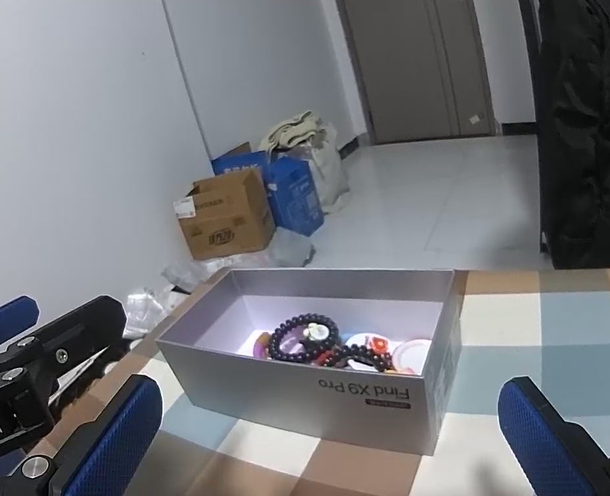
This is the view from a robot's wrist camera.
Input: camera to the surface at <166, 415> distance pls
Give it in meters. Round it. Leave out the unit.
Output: 0.28
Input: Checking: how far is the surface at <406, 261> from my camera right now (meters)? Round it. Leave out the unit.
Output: 1.23
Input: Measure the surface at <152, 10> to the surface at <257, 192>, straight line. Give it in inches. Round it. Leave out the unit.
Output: 31
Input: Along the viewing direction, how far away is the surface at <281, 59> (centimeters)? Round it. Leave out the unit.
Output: 190
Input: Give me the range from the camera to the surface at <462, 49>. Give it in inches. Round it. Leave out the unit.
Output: 82
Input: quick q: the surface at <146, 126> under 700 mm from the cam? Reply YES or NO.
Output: NO
